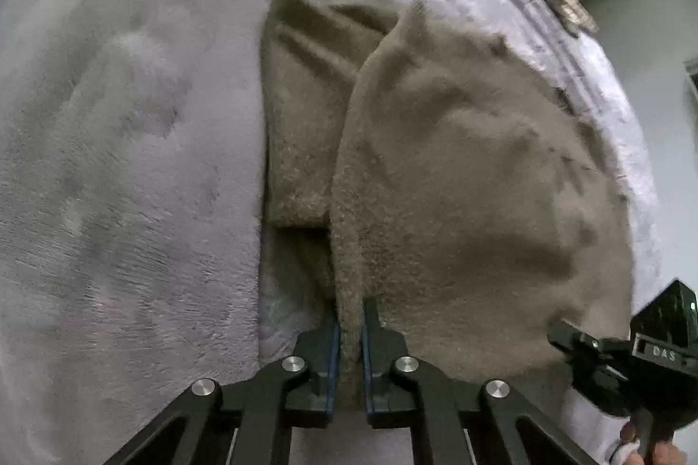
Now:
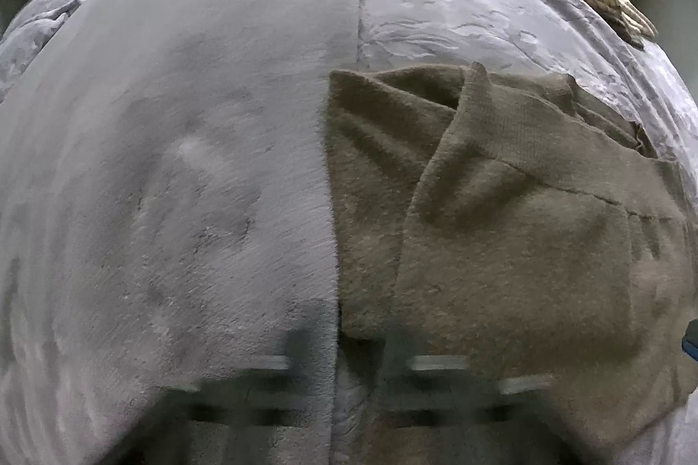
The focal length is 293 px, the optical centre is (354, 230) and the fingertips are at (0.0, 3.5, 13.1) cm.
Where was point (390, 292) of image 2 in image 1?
[326, 174]
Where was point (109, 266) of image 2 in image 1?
[27, 159]
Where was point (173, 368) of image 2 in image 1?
[81, 270]
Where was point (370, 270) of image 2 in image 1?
[303, 153]
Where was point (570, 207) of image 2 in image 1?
[495, 124]
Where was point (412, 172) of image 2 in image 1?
[344, 76]
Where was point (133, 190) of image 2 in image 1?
[65, 80]
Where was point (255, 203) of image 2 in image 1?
[188, 92]
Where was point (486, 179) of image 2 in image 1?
[420, 82]
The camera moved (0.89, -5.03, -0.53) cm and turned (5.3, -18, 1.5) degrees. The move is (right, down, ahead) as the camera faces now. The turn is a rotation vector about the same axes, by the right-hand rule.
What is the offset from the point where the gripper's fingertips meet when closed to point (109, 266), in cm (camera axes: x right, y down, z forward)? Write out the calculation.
Match in image 1: (27, 159)
Lens distortion: too large to triangulate
Estimated depth ~ 15.3 cm
Right of the camera ~ -17.5 cm
Down from the camera ~ 2.6 cm
From the fingertips = (right, down, depth) - fingertips = (-17.5, 2.6, 15.3) - (0.0, 3.5, 13.1) = (-17.5, -0.9, 2.2) cm
Would the fingertips close on that exact spot? no
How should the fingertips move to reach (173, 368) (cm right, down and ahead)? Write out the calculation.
Match in image 1: (81, 270)
Lens distortion: too large to triangulate
Estimated depth ~ 14.0 cm
Right of the camera ~ -11.2 cm
Down from the camera ~ 8.6 cm
From the fingertips = (right, down, depth) - fingertips = (-11.2, 8.6, 14.0) - (0.0, 3.5, 13.1) = (-11.2, 5.1, 0.9) cm
Would the fingertips close on that exact spot? no
